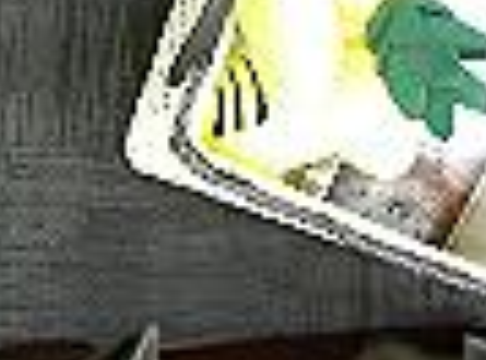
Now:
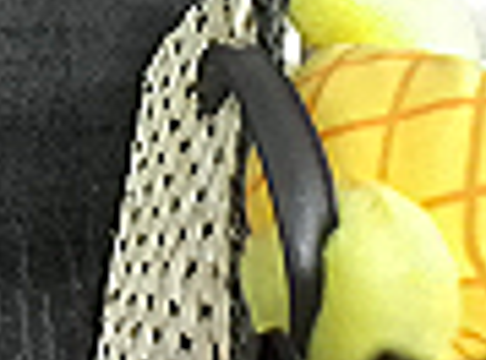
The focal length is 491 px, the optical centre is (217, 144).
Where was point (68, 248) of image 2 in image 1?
[148, 15]
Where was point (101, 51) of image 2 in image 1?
out of view
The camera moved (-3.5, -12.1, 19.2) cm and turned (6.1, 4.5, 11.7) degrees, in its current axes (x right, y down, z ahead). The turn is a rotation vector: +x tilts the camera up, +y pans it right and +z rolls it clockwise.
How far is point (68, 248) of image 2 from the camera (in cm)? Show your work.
Same point in image 1: (148, 15)
Lens distortion: small
With the camera's turn undone = (148, 15) rotated by (-6.1, -4.5, -11.7) degrees = (91, 88)
Disparity in y = 88 − 248 = -160 px
Pixels from centre = 88 − 144 = -56 px
Depth = (focal length × move down − pixels from centre × move ahead) / disparity = (491 × (-12.1) − (-56) × 19.2) / (-160) = (-5941.1 − (-1075.2)) / (-160) = -4865.9 / (-160) = 30.4 cm
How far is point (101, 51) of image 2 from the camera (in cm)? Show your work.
Same point in image 1: out of view, so can't triangulate
Depth ≈ 33.5 cm
